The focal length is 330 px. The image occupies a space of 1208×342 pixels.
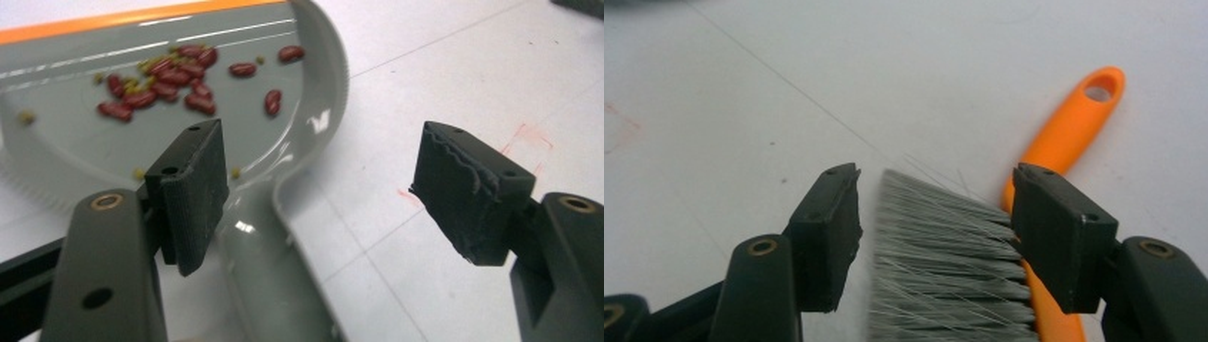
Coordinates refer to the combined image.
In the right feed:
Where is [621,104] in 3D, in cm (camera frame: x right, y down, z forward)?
(-18.9, -4.4, 21.4)

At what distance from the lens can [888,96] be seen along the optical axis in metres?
0.20

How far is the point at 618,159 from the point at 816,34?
149 mm

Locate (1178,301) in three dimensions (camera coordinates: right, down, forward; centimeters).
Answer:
(4.4, 2.1, 5.1)

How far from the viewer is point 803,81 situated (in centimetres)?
21.6

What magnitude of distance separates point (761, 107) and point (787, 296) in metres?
0.18

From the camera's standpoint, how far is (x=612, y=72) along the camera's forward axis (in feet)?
0.76

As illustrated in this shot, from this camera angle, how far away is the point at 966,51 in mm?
223

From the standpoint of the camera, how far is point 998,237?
15.2 cm

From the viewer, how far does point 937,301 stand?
14.1cm

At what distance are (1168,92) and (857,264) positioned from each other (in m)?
0.21

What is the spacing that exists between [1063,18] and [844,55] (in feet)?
0.53

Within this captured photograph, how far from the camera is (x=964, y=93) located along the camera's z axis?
0.20 m

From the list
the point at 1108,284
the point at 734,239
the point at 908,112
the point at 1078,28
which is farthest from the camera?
the point at 1078,28

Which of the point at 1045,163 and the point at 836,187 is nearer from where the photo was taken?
the point at 836,187

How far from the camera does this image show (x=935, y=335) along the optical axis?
0.439 feet

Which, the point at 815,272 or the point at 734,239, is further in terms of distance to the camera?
the point at 734,239
